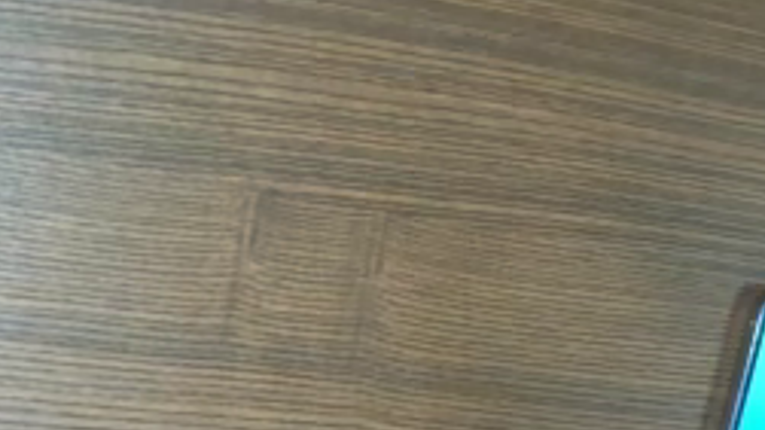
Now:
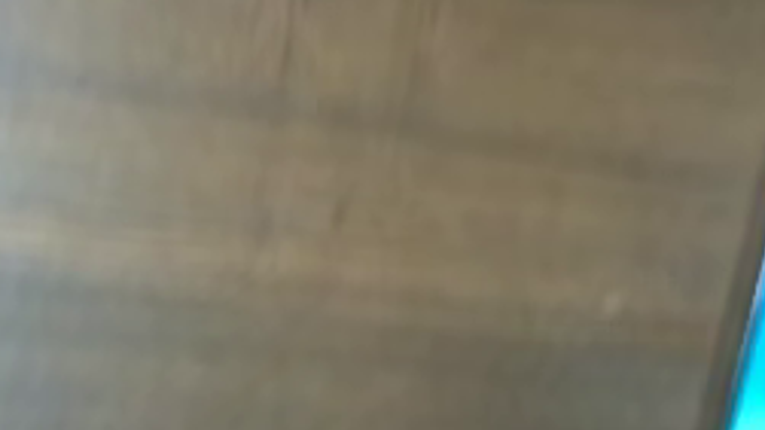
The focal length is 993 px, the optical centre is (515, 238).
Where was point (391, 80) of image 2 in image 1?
[337, 322]
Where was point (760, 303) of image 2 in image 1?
out of view
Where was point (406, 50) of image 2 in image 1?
[353, 291]
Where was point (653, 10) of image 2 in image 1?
[603, 245]
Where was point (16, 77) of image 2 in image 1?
out of view
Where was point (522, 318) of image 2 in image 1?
out of view
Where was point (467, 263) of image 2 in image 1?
out of view
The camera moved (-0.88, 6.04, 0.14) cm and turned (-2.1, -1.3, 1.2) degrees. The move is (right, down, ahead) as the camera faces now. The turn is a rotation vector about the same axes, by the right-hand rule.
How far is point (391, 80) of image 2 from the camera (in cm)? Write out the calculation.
Match in image 1: (337, 322)
Lens distortion: small
Corrected for the turn = (337, 322) rotated by (2.1, 1.3, -1.2) degrees = (362, 289)
Parallax in y = 289 - 80 = 209 px
Pixels from centre = 289 - 238 = 51 px
Depth = (focal length * move down - pixels from centre * move ahead) / parallax = (993 * 6.04 - 51 * 0.14) / 209 = (5997.72 - 7.14) / 209 = 5990.58 / 209 = 28.7 cm
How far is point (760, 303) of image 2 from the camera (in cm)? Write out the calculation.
Match in image 1: out of view, so can't triangulate
Estimated depth ≈ 31.1 cm
